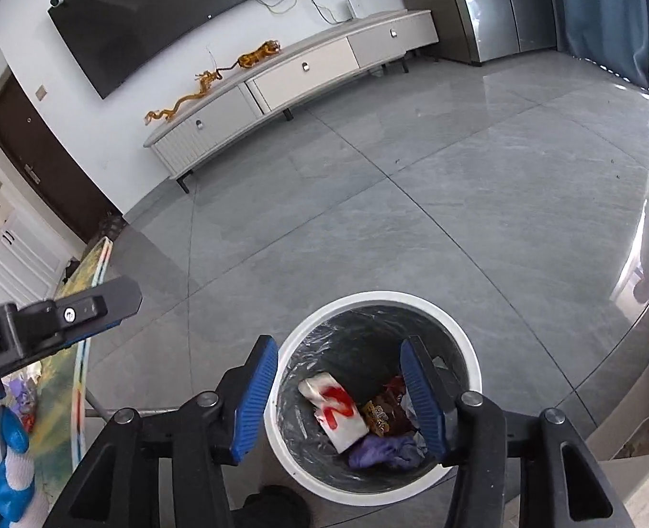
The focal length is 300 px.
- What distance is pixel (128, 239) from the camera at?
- The depth is 1639 mm.
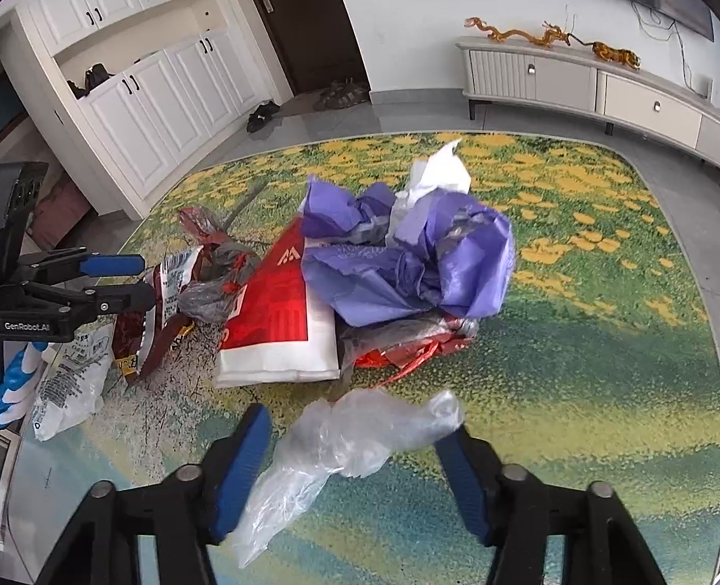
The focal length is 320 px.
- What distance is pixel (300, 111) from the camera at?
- The depth is 2023 mm.
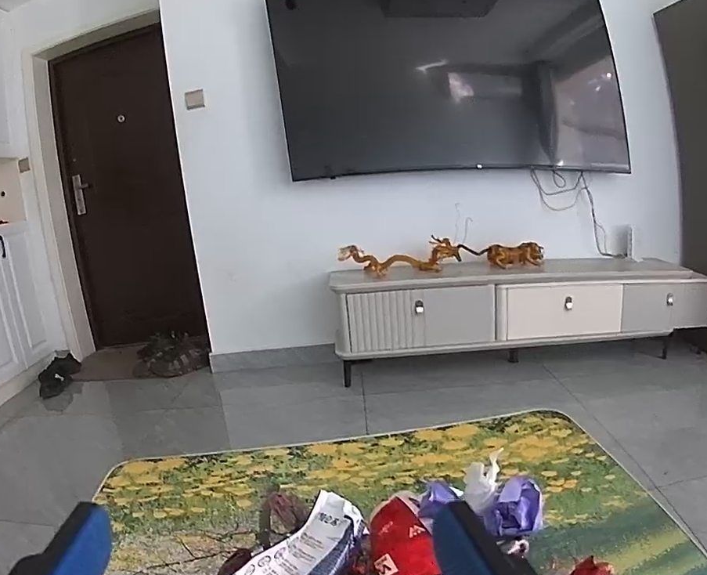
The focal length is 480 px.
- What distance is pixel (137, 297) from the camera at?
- The depth is 2683 mm.
